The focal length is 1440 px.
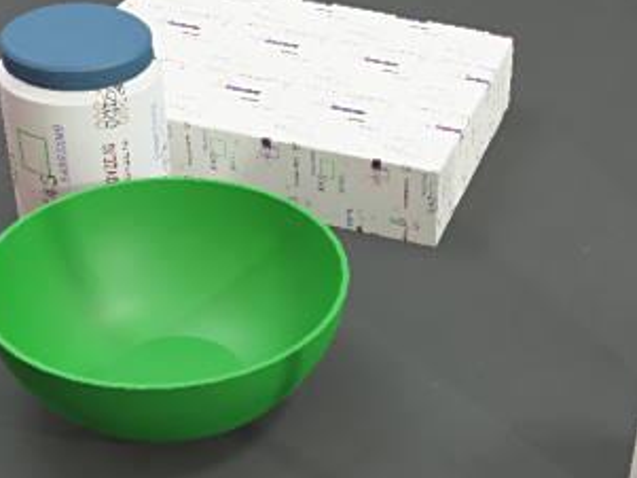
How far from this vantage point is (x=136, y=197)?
0.810 metres

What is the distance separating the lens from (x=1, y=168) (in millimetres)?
957

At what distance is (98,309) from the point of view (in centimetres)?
80.4

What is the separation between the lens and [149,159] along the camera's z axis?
83.8cm

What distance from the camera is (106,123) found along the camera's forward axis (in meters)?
0.808

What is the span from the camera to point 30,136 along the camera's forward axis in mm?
817
